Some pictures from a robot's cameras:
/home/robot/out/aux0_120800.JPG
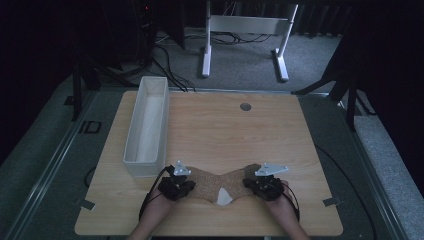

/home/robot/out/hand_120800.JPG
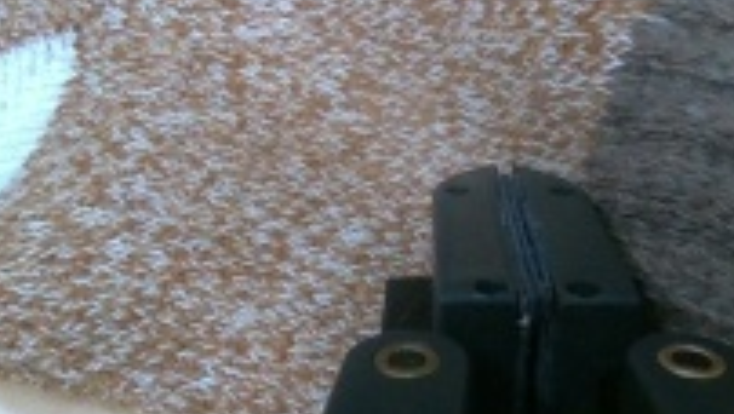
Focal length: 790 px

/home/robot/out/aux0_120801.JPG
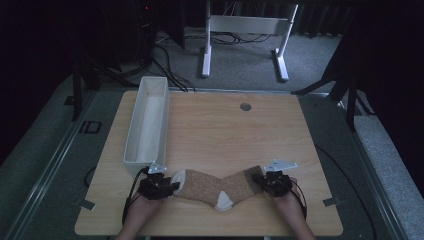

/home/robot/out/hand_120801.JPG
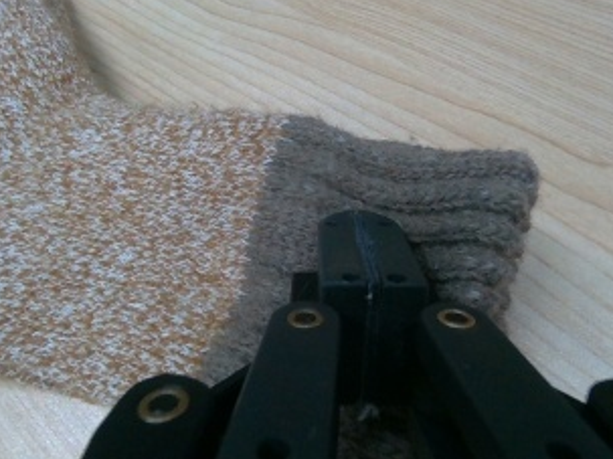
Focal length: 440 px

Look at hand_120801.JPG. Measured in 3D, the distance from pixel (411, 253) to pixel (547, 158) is 3.6 inches.
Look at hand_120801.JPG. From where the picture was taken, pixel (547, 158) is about 5.7 inches away.
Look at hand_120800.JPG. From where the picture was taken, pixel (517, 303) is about 3.0 inches away.
